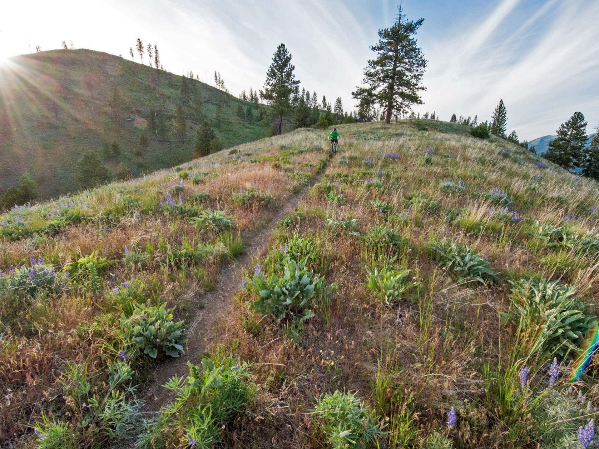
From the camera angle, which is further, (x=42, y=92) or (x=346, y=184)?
(x=42, y=92)

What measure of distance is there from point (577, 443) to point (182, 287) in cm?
407

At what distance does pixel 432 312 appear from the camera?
291 centimetres

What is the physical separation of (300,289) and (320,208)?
3.39 m

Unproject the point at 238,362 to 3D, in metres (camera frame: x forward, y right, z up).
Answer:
(2.38, -0.52, -1.24)

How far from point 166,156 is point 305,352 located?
80367 millimetres

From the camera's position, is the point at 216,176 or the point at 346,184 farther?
the point at 216,176

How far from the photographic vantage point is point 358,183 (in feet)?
28.1

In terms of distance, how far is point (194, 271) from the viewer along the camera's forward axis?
4.08m

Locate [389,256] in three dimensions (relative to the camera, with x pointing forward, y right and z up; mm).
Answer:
(4054, 1496, -516)

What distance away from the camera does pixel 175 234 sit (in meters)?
5.32

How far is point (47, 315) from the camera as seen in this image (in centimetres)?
300

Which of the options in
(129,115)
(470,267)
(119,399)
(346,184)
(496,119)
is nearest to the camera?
(119,399)

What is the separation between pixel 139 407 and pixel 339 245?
3.15m

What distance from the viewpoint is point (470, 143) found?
19917 mm

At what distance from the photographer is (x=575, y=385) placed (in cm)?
199

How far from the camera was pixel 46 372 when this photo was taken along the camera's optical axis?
8.03 ft

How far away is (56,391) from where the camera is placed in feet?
7.52

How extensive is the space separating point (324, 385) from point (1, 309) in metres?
3.57

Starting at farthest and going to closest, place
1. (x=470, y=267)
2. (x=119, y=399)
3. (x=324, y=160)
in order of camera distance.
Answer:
(x=324, y=160), (x=470, y=267), (x=119, y=399)

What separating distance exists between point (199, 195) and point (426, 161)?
979 centimetres

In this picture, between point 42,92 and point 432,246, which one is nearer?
point 432,246

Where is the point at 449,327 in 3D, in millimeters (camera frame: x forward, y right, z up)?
(2651, 1664, -1127)
